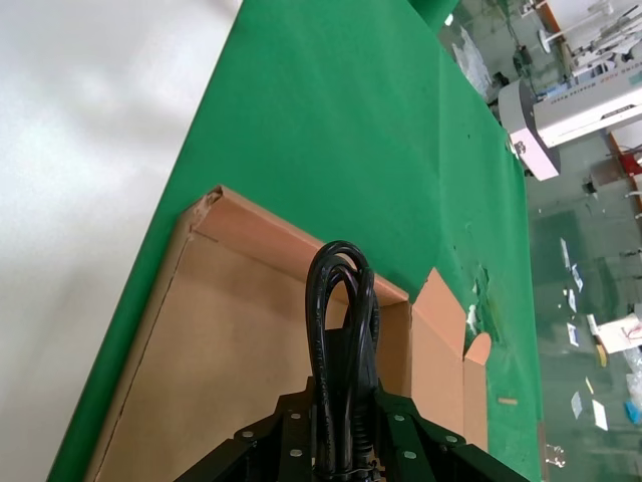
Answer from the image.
hey which is further back, the point at <589, 155> or the point at <501, 112>
Reply in plain English. The point at <589, 155> is the more distant one.
Range to the point at <562, 311>? Reply in plain English. Depth: 2.99 m.
How much further from the lens than the point at <204, 228> is the point at <622, 440>? Reply in plain English. It's 2.80 m farther away.
Straight-line distance, the point at <204, 228> to the point at <589, 155>? Reply in plain English. About 5.77 m.
